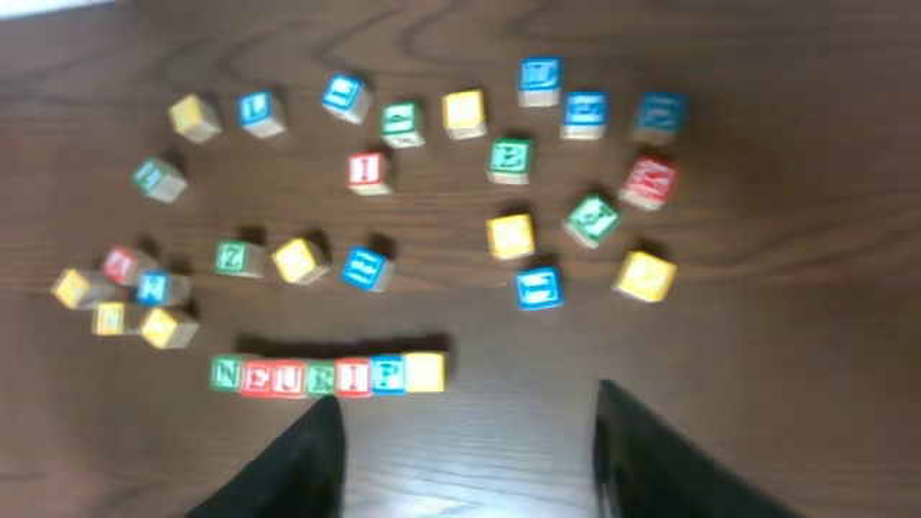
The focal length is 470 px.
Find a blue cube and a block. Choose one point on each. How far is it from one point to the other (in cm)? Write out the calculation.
Blue cube: at (538, 288), depth ≈ 37.1 cm
Block: at (648, 274), depth ≈ 35.6 cm
Gap in the image plane ≈ 8.2 cm
Depth gap = 37.1 - 35.6 = 1.5 cm
Straight-line distance = √(gap in the image plane² + depth gap²) = √(8.2² + 1.5²) = 8.3 cm
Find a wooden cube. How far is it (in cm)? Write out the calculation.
Position in the image: (193, 115)
Edge pixels: (177, 131), (212, 108)
Apparent size = √((212 - 177)² + (131 - 108)²) = 42 px
Real size ≈ 4.1 cm
Distance = focal length × real size / apparent size = 470 × 4.1 / 42 = 45.9 cm
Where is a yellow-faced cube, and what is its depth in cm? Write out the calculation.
Position in the image: (510, 230)
Edge pixels: (490, 240), (533, 233)
Apparent size = √((533 - 490)² + (240 - 233)²) = 44 px
Real size ≈ 3.5 cm
Distance = focal length × real size / apparent size = 470 × 3.5 / 44 = 37.4 cm
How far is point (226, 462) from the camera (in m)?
0.436
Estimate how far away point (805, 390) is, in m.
0.351
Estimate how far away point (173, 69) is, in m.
0.514
